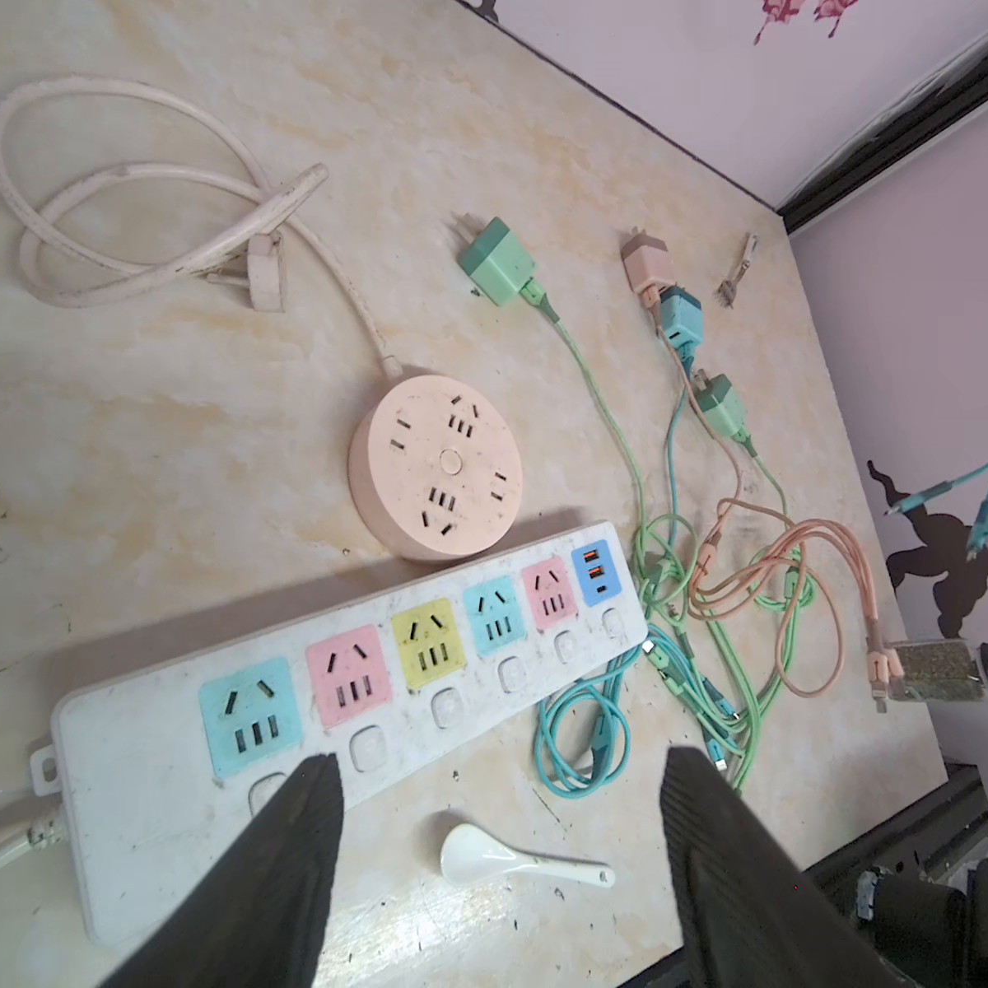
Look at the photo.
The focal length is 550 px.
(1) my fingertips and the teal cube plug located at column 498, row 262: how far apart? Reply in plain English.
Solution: The Euclidean distance from the gripper fingertips to the teal cube plug located at column 498, row 262 is 35.1 centimeters.
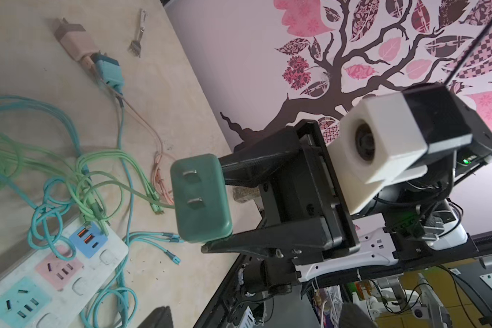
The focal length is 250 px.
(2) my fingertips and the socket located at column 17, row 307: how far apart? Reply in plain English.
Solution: The Euclidean distance from the gripper fingertips to the socket located at column 17, row 307 is 26.7 centimeters.
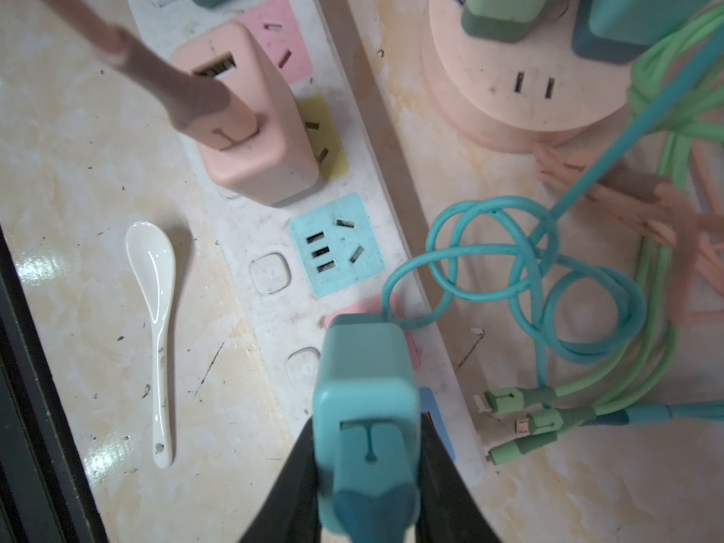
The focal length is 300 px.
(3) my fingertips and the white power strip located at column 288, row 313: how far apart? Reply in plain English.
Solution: The Euclidean distance from the gripper fingertips to the white power strip located at column 288, row 313 is 5.7 centimeters.
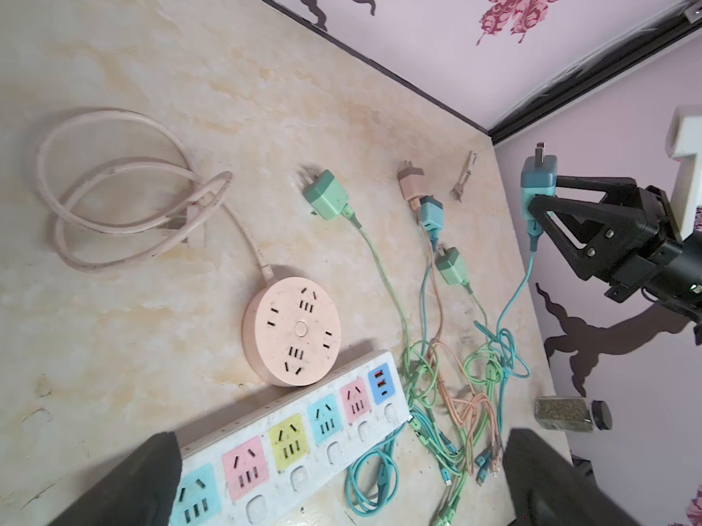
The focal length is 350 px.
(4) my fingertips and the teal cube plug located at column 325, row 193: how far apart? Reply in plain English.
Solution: The Euclidean distance from the gripper fingertips to the teal cube plug located at column 325, row 193 is 34.9 centimeters.
